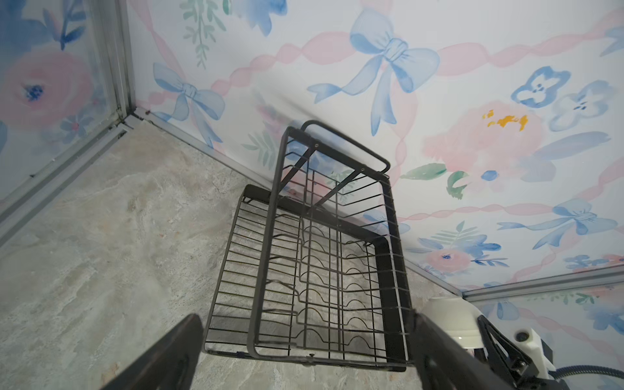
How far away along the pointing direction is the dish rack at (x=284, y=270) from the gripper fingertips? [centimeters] 30.3 cm.
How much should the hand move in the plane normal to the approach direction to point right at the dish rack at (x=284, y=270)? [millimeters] Shift 50 mm left and 263 mm down.
